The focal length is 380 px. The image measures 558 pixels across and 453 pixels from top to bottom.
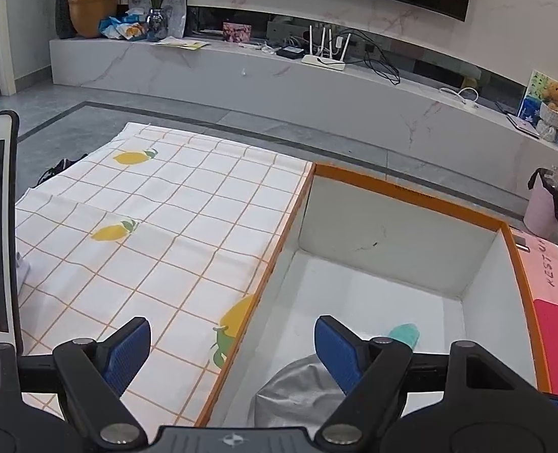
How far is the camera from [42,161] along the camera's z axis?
49.22 inches

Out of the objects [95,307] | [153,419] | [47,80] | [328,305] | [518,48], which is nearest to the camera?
[153,419]

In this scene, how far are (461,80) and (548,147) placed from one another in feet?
1.763

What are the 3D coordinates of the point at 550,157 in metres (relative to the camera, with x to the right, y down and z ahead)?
(1.280, -0.326, 1.413)

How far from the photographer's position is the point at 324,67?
1.542 metres

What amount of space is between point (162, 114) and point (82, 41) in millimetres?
744

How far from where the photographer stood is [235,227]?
0.428m

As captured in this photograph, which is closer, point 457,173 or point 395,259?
point 395,259

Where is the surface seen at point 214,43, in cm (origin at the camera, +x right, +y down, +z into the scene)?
(-29.9, -91.0, 170.0)

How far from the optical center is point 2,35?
60.54 inches

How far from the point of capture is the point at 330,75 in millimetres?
1542

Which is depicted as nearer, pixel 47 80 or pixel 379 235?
pixel 379 235

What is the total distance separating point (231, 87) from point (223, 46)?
0.723ft

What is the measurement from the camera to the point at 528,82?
148.0 cm

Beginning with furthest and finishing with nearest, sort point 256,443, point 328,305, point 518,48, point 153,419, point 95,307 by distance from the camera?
point 518,48
point 328,305
point 95,307
point 153,419
point 256,443

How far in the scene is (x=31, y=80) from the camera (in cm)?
187.7

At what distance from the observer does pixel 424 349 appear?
1.096 feet

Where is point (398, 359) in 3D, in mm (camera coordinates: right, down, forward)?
(32, 35, 92)

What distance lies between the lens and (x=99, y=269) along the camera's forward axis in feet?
1.134

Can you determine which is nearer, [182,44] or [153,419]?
[153,419]

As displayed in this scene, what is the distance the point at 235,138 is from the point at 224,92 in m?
0.351

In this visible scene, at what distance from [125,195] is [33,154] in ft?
3.857

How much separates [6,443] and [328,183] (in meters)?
0.339
